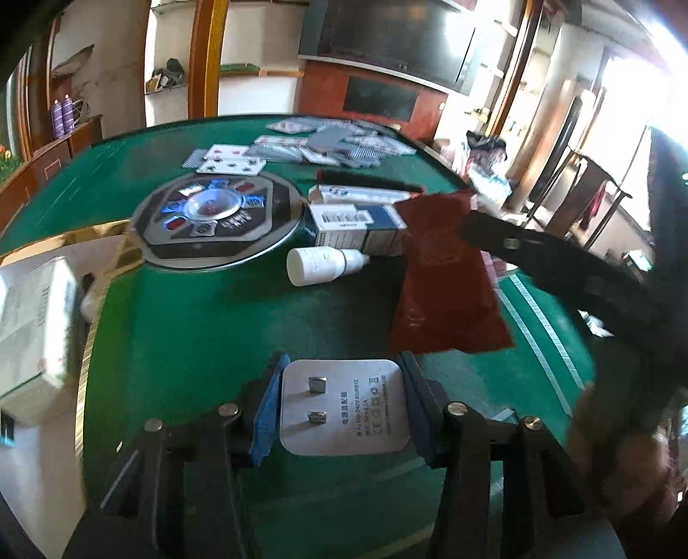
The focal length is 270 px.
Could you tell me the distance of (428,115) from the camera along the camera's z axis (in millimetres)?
1595

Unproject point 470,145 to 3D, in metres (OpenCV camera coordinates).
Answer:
(0.920, -1.041, 1.545)

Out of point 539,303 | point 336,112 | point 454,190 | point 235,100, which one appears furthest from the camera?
point 336,112

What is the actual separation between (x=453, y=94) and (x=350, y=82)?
0.867 meters

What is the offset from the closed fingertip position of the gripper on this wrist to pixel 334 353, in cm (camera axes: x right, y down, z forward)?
(-0.5, 0.6, 3.4)

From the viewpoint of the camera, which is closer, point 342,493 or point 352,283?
point 342,493

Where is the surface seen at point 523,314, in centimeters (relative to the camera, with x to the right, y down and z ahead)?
(18.6, 2.6, 22.5)

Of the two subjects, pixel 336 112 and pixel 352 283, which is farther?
pixel 336 112

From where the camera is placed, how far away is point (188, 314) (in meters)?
0.159

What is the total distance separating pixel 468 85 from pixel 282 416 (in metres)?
2.181

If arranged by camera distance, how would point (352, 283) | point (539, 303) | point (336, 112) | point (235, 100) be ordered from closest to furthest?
point (352, 283), point (539, 303), point (235, 100), point (336, 112)

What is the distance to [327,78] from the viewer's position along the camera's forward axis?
1.216 meters

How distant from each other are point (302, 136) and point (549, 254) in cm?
47.4

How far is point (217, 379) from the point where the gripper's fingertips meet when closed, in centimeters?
7.5

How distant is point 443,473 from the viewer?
4.70 inches

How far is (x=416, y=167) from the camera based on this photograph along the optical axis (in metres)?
0.431

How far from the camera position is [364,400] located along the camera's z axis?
9.4 cm

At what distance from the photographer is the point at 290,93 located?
48.90 inches

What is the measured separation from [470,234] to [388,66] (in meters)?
1.673

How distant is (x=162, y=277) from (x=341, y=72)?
65.34 inches

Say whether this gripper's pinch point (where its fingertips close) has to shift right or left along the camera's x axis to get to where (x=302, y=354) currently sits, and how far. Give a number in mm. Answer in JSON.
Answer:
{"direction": "left", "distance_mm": 25}

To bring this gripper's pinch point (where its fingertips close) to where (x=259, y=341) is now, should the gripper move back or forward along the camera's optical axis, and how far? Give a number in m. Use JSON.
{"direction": "forward", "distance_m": 0.029}

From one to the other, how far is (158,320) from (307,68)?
1.631m

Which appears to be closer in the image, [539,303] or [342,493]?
[342,493]

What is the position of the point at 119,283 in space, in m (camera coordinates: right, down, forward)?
(-0.183, -0.005, 0.159)

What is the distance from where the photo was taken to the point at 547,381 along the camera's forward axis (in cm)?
17.4

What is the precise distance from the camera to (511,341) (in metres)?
0.145
